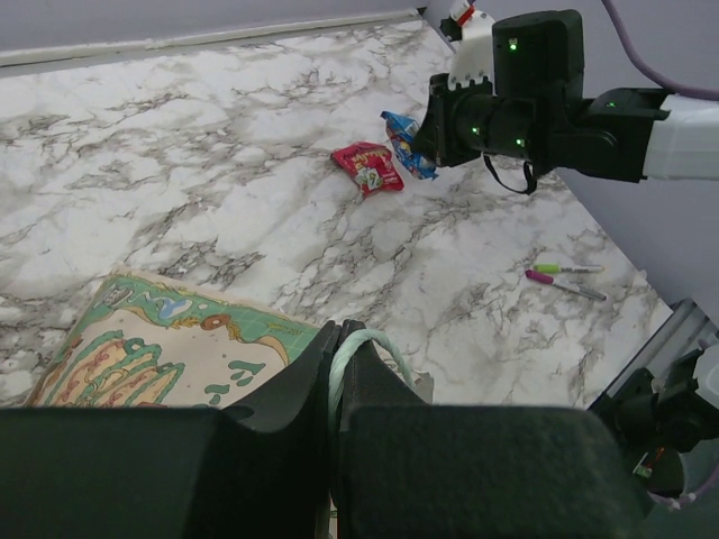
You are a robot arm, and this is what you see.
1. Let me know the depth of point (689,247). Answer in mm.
Somewhere near 706 millimeters.
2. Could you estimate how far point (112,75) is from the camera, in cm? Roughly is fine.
55 centimeters from the camera.
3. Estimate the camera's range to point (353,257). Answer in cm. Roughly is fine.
55 centimeters, roughly.
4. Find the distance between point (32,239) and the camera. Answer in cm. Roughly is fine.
Point (32,239) sits about 43 centimeters away.
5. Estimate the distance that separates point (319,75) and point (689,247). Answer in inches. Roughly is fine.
~26 inches
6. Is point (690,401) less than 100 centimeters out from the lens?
Yes.
